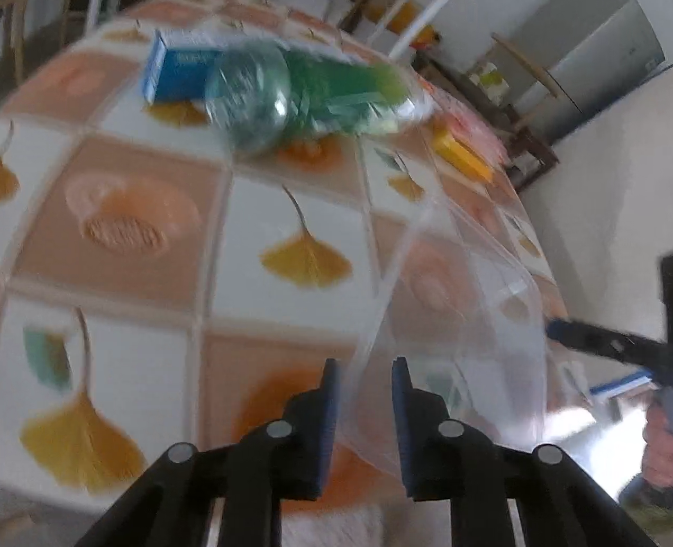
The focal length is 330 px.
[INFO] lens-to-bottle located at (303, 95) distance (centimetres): 15.7
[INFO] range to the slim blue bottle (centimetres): no slim blue bottle in view
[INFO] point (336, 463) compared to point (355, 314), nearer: point (336, 463)
